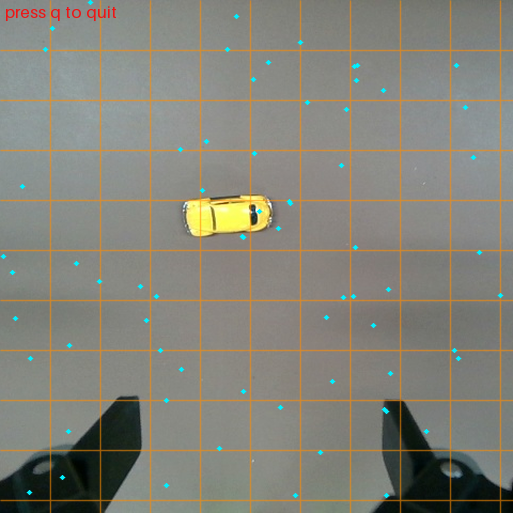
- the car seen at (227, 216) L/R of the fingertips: left
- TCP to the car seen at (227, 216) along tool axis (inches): 14
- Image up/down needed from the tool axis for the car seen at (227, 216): up
